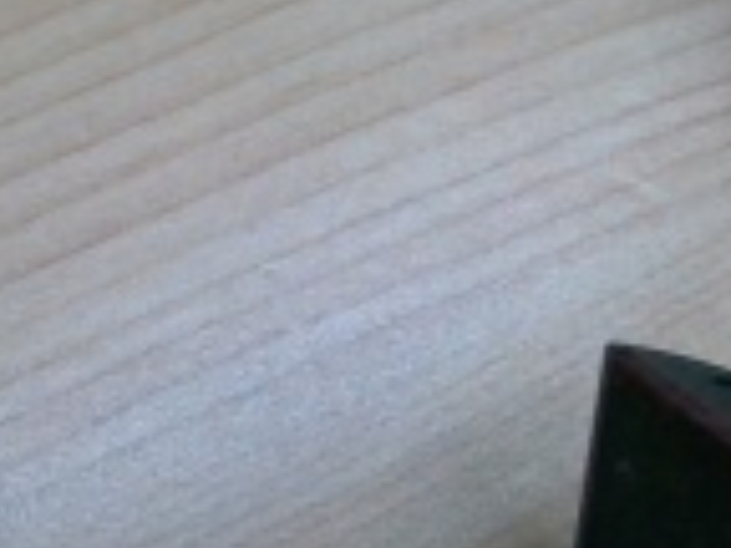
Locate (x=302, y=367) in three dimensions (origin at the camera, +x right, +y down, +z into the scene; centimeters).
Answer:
(-0.7, 1.0, 11.7)

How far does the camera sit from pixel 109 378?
11.2 cm

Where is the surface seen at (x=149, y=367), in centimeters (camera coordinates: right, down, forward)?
(-2.3, 1.0, 11.3)

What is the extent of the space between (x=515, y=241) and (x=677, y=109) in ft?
0.101

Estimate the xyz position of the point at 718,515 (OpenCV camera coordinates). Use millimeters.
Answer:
(23, 17, 79)

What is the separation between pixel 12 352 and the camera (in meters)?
0.111

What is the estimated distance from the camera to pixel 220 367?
0.377 feet

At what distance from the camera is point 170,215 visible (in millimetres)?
125

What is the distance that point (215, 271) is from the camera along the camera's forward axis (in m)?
0.122

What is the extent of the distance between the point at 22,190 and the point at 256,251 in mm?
28

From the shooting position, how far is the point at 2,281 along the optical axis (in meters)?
0.116

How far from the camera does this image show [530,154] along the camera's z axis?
0.139m

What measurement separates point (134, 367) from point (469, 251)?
0.041 m

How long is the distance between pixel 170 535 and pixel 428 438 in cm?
2.9

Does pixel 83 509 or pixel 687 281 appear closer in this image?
pixel 83 509

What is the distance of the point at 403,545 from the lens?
108 mm

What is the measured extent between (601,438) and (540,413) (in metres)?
0.027

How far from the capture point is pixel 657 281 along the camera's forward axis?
131mm

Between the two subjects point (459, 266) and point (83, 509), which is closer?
point (83, 509)

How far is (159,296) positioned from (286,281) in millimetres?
14
